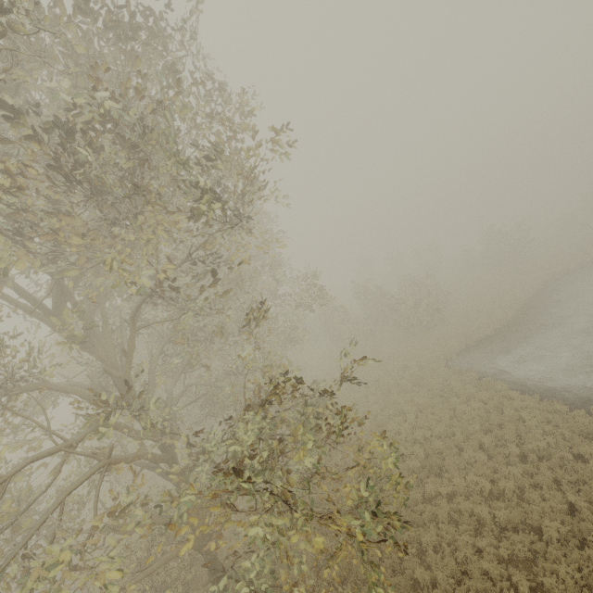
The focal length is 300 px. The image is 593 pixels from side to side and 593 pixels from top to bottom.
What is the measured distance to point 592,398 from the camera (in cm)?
1404

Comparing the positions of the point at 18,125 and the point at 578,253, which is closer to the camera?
the point at 18,125

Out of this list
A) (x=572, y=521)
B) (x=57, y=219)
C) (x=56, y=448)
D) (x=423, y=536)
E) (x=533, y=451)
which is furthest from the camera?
(x=533, y=451)

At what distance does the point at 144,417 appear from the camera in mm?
8562

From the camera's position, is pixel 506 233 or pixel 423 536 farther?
pixel 506 233

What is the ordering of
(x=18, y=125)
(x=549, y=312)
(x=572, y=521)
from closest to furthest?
(x=18, y=125) → (x=572, y=521) → (x=549, y=312)

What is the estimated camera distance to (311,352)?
108 feet

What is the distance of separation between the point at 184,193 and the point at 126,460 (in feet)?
21.3

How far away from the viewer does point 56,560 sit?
491cm

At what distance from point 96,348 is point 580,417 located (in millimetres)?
18981

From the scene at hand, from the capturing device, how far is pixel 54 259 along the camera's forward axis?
6.66 m

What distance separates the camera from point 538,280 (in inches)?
1171

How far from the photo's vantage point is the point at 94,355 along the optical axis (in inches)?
348

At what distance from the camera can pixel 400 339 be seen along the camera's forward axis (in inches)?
1103

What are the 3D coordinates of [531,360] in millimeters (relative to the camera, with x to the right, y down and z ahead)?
(14693, 4028, 18547)

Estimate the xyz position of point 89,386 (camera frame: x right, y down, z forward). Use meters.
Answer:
(-6.48, 2.83, 9.27)

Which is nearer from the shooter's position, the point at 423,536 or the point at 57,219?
the point at 57,219

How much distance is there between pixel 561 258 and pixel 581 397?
25951mm
